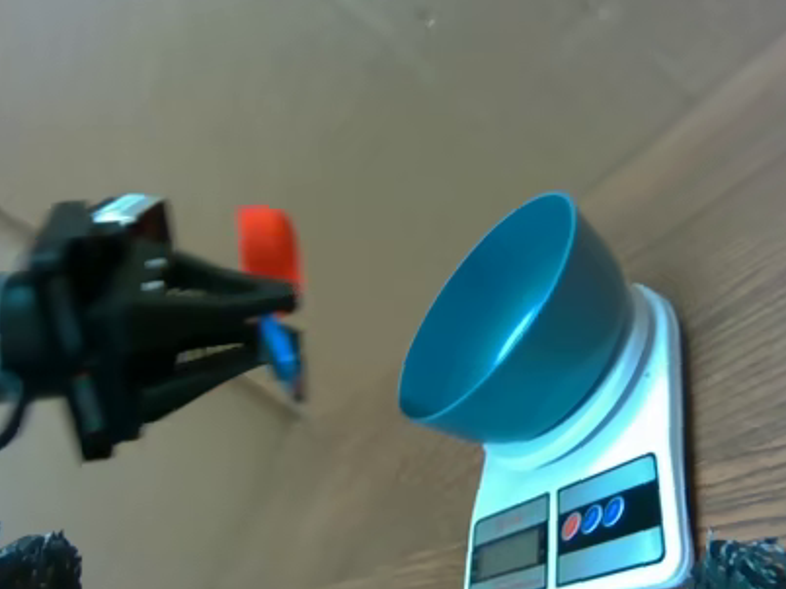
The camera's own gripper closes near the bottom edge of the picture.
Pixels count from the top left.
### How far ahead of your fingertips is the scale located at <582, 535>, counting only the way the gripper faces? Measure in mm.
183 millimetres

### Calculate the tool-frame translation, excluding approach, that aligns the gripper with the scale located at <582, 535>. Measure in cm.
9.8 centimetres to the right, 15.6 centimetres down

